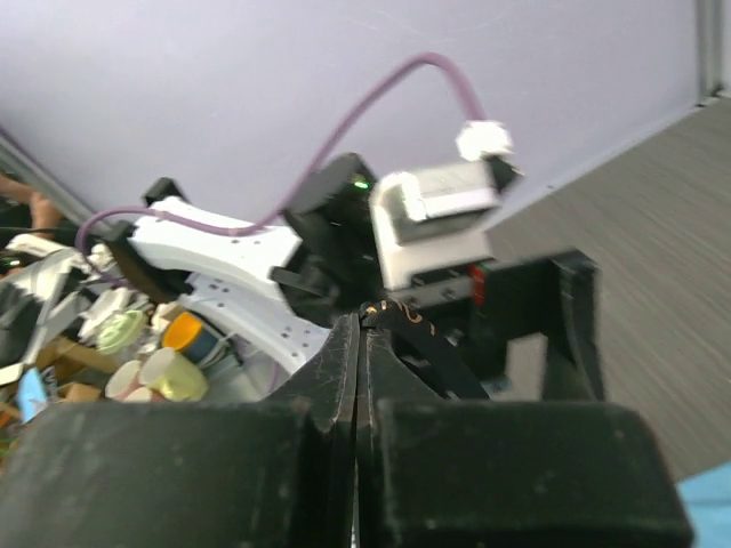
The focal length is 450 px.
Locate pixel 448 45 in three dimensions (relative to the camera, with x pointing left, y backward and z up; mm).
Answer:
(-124, -680, 350)

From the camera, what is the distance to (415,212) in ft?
0.700

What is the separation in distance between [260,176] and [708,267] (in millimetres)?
662

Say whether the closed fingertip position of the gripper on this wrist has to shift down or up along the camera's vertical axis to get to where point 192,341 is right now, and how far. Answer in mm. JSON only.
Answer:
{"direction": "down", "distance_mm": 120}

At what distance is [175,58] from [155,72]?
35 millimetres

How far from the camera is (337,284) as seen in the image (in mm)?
336

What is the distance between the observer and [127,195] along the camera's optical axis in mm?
736

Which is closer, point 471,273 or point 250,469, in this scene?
point 250,469

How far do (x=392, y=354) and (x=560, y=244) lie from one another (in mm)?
674

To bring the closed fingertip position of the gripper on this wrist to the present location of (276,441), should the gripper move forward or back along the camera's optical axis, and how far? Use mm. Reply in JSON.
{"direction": "back", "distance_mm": 115}

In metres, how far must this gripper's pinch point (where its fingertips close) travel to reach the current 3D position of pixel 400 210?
0.095

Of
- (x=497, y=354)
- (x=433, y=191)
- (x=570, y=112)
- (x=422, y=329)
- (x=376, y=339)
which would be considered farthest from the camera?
(x=570, y=112)

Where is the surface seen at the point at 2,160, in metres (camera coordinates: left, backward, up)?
(0.542, -0.658, 0.168)

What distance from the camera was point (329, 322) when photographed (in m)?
0.360

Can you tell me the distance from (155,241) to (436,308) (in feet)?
1.015

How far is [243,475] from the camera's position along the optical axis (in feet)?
0.102

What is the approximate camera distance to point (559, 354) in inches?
9.51

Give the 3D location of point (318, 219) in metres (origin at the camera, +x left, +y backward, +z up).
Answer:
(0.030, -0.276, 0.033)

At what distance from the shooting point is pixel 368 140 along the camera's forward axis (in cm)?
75.0

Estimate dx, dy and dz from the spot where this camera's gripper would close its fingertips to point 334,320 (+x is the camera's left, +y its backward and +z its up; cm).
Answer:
(2.3, -20.3, -1.9)

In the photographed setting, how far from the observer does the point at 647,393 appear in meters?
0.503

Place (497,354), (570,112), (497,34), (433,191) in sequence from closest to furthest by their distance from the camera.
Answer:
1. (433,191)
2. (497,354)
3. (497,34)
4. (570,112)

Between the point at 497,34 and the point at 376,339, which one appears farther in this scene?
the point at 497,34

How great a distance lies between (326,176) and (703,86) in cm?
83.8

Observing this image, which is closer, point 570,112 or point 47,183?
point 47,183

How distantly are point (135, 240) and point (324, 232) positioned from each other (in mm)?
256

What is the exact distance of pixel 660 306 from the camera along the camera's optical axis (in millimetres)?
560
